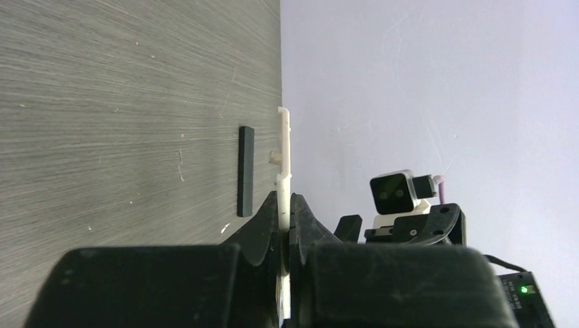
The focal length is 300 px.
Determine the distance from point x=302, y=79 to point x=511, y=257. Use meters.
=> 0.610
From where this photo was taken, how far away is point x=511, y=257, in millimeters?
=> 631
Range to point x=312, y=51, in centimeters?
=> 69.5
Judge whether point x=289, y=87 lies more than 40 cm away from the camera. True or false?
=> true
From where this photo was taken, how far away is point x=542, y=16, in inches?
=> 22.5
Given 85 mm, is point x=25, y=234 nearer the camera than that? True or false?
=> false
